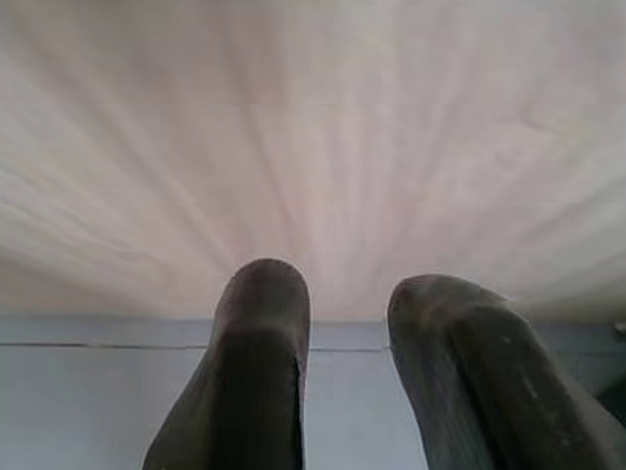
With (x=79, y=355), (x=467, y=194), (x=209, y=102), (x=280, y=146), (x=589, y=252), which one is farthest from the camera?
(x=79, y=355)

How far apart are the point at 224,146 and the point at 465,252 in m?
0.176

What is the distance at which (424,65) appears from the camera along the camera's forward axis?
5.38 inches

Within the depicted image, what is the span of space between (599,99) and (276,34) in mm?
82

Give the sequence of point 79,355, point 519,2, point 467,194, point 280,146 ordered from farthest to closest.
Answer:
point 79,355 → point 467,194 → point 280,146 → point 519,2

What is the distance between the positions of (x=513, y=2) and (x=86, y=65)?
85 millimetres

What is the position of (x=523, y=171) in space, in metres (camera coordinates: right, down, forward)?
(0.067, -0.020, 0.201)

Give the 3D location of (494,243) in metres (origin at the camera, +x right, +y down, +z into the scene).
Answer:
(0.086, 0.004, 0.298)

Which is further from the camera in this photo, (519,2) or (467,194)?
(467,194)

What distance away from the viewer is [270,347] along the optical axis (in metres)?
0.071

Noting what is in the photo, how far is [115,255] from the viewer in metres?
0.322

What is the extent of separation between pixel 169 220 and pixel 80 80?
0.123 m

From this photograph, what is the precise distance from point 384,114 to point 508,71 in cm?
3.2

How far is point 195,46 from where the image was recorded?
0.124 m

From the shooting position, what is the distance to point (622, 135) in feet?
0.568

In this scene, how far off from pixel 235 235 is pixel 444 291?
20.3 centimetres

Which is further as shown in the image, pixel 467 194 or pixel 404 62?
pixel 467 194

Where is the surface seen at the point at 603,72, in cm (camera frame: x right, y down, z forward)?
(6.4, -3.6, 14.1)

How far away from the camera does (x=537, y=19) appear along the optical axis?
121 millimetres

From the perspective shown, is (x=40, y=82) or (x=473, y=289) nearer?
(x=473, y=289)

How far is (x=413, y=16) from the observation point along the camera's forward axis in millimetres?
119

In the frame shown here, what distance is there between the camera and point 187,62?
0.427 ft

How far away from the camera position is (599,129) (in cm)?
17.0
